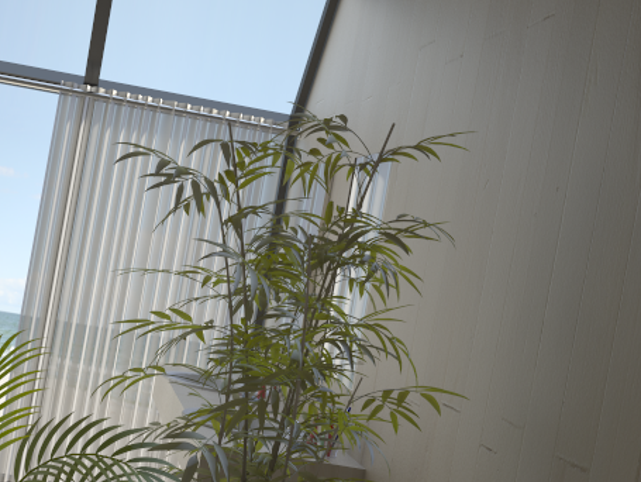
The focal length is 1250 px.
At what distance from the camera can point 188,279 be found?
21.1 feet

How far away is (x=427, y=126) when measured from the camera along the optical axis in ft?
13.2

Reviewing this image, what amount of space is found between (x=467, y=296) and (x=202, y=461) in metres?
1.11

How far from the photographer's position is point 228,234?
6.42 m

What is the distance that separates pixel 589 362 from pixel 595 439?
0.16 m

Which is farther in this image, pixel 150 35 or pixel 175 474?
pixel 150 35

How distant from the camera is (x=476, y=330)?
3206 millimetres

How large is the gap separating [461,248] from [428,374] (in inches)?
14.6

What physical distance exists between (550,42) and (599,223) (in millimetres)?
646

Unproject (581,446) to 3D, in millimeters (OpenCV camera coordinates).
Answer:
(502, 398, 2481)

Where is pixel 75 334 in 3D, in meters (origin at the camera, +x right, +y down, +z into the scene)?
(-1.26, 0.48, 6.33)

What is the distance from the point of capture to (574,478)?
2.48m

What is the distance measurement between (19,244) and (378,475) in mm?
13176

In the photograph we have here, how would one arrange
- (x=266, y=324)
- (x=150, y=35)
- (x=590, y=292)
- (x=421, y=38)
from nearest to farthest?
(x=590, y=292) < (x=421, y=38) < (x=266, y=324) < (x=150, y=35)

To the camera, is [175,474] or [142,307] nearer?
[175,474]

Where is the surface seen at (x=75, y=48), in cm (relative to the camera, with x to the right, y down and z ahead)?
(-327, -257, 1645)

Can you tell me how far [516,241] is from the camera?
3043 mm

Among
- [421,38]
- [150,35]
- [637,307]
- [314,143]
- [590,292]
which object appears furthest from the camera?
[150,35]

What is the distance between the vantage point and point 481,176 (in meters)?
3.40

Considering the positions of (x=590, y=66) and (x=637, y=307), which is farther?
(x=590, y=66)

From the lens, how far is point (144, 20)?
54.3ft

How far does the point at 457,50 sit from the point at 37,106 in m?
13.2

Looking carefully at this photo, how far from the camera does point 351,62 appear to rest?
5.48m
